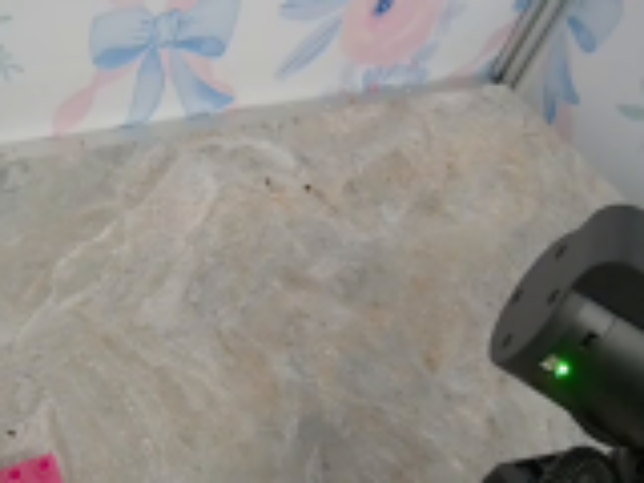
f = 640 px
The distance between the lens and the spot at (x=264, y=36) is 0.650 m.
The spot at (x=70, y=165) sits 0.529 m from the camera.
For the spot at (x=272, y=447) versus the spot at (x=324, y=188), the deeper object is the spot at (x=324, y=188).
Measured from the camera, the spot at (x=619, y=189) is 0.854 m away.
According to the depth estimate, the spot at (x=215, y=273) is 0.507 m from the camera.
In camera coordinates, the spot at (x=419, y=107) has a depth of 0.782 m.
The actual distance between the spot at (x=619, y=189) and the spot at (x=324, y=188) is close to 0.421 m.
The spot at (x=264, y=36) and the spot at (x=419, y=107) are 0.216 m apart.
